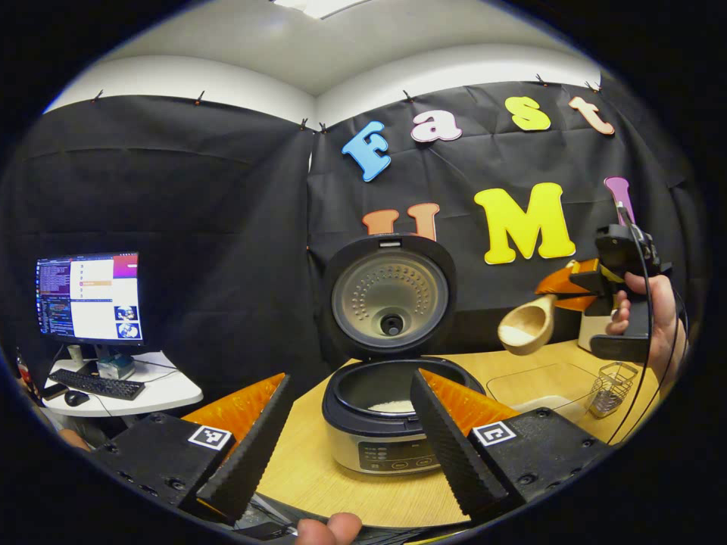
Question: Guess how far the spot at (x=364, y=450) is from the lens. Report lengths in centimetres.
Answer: I'd say 19.3cm.

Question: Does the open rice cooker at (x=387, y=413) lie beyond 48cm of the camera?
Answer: No

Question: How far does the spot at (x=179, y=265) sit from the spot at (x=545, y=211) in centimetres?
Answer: Roughly 124.8cm.

